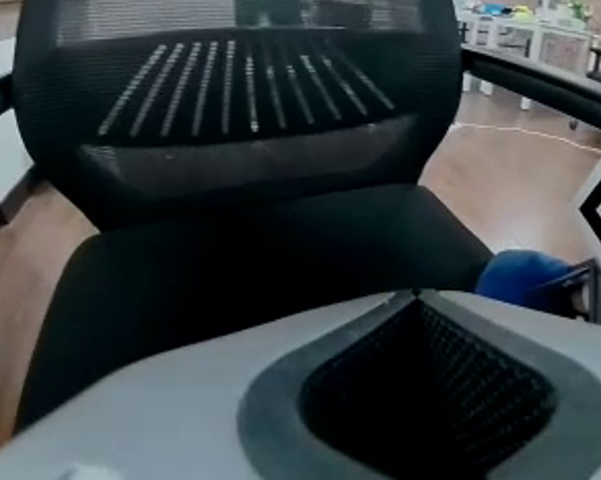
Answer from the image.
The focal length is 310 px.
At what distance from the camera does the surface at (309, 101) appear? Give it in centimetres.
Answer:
32.5
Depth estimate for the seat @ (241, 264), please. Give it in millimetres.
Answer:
359
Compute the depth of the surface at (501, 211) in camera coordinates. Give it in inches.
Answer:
41.9
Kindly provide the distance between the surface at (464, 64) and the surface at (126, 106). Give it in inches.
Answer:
14.8
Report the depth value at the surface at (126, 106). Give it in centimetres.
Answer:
29.6
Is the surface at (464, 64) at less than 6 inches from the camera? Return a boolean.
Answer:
False
